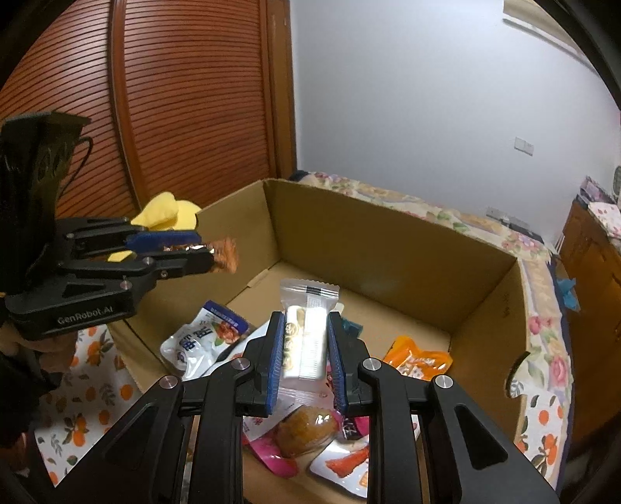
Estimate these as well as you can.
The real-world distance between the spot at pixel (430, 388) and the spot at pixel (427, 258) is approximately 17.4 cm.
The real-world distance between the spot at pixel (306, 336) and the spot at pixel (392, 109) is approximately 189.9 cm.
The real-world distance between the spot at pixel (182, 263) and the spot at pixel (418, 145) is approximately 189.0 cm.
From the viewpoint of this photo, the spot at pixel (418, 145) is 153.1 cm away.
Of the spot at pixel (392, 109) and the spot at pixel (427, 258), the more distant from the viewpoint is the spot at pixel (392, 109).
